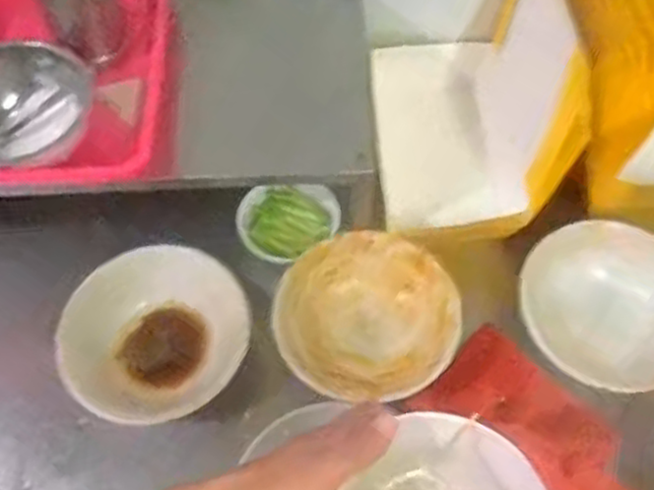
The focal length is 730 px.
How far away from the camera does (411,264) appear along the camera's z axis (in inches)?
26.31

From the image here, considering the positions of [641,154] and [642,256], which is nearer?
[642,256]

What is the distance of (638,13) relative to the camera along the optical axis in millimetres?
525

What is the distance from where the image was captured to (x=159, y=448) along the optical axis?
64.4 centimetres

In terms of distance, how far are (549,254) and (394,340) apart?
159 millimetres

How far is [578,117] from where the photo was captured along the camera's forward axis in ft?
1.866

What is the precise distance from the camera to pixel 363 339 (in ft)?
2.166

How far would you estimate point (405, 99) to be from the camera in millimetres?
753

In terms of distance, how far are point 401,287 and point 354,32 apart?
0.250 meters

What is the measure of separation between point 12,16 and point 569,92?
46.9 centimetres

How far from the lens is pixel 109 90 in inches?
24.47

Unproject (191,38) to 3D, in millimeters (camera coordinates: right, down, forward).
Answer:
(-120, -183, 656)

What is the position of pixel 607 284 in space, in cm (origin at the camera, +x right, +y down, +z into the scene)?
(24.6, 3.5, 63.7)

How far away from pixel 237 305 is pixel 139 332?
9.7 centimetres

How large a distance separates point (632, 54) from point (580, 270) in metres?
0.196

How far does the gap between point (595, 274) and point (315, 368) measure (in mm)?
260

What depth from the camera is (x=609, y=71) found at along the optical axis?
21.53 inches

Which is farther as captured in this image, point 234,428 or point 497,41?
point 497,41

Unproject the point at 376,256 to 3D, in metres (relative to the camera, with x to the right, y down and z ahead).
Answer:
(0.045, 0.010, 0.668)

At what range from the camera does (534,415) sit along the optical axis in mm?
644
